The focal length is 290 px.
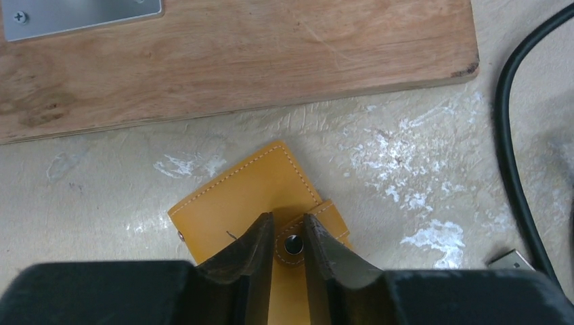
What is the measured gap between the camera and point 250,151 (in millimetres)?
174

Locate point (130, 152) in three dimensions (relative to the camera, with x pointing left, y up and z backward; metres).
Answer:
(0.101, 0.009, -0.182)

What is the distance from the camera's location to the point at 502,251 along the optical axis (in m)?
0.161

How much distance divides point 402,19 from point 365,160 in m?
0.081

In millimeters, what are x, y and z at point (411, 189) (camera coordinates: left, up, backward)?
(-67, -13, -166)

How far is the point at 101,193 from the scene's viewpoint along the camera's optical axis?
7.23 inches

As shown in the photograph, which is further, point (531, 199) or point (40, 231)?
point (40, 231)

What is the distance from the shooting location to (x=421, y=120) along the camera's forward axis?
0.544 feet

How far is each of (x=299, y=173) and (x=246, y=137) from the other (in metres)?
0.043

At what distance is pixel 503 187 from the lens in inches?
6.34

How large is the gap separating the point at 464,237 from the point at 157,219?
0.180 m

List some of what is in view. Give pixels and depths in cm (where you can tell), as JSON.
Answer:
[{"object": "black cable", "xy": [503, 135]}, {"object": "wooden board", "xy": [237, 60], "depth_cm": 17.0}, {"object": "tan card holder", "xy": [237, 196], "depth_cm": 15.7}]

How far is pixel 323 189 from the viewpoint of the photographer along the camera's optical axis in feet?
0.559

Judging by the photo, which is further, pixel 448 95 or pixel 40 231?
pixel 40 231

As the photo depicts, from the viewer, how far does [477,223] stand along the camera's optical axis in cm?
16.2

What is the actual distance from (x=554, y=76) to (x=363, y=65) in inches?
4.15

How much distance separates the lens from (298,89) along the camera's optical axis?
6.53 inches
